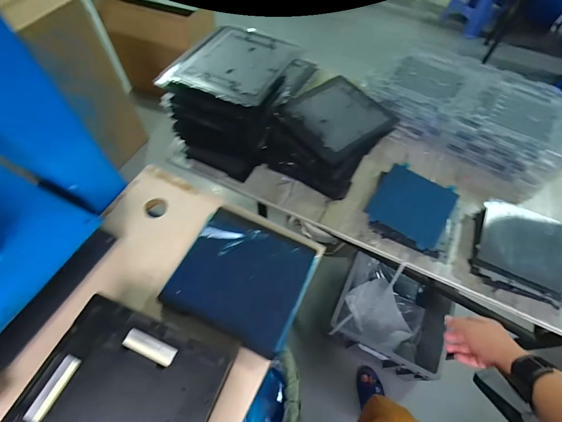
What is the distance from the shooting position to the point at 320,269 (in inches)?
57.21

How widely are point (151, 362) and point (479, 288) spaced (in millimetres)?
737

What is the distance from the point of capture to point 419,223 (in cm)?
80.1

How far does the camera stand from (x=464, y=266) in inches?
30.11

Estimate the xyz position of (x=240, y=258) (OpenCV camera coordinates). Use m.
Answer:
(-0.090, 0.105, 0.665)

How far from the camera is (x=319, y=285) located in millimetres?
1429

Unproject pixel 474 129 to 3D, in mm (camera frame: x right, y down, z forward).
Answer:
(534, -224, 824)

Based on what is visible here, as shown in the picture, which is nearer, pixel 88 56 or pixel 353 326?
pixel 353 326

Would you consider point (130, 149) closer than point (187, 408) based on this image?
No

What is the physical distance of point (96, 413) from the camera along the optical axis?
0.49 m

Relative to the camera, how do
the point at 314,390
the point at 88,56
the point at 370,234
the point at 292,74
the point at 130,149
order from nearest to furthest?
the point at 370,234 → the point at 292,74 → the point at 314,390 → the point at 88,56 → the point at 130,149

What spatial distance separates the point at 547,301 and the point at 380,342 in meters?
0.74

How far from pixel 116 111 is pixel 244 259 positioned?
1681 mm

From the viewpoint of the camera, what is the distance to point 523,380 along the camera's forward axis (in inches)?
16.82

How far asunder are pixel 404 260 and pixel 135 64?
2302 mm

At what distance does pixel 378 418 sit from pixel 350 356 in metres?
0.72

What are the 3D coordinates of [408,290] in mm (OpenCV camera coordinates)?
(605, 378, 1419)

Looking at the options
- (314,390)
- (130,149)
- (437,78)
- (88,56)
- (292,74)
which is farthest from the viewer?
(130,149)

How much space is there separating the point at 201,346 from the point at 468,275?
2.127 ft

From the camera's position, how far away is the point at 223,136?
2.683 feet

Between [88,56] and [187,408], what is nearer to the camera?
[187,408]

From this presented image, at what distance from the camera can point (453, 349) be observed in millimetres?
576

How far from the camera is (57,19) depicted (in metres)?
1.35
